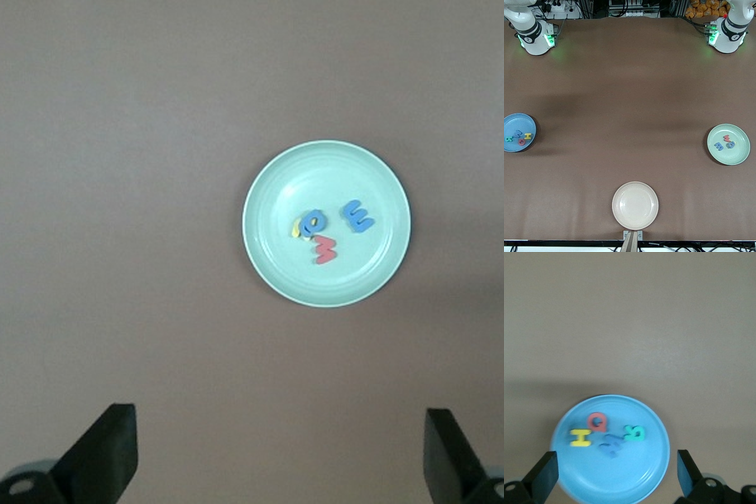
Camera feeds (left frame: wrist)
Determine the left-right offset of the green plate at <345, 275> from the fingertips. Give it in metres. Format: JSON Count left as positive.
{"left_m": -0.051}
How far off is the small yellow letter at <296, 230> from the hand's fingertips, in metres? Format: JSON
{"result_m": 0.444}
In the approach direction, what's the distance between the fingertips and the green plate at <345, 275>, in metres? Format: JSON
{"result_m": 0.443}
